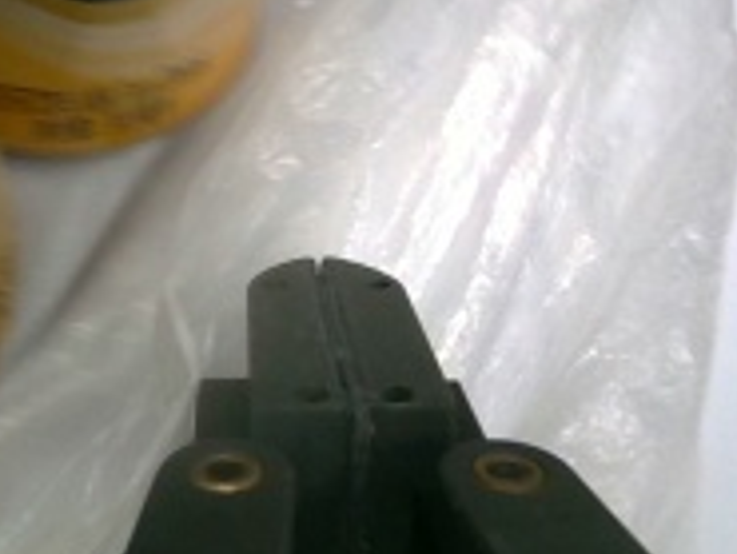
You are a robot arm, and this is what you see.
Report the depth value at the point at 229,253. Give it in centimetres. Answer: 11cm
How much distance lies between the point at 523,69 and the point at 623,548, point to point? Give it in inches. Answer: 4in
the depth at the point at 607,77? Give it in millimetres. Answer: 142mm
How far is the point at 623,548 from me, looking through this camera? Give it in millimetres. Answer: 64mm
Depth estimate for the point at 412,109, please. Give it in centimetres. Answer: 13cm
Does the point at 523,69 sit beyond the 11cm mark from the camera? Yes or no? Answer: Yes
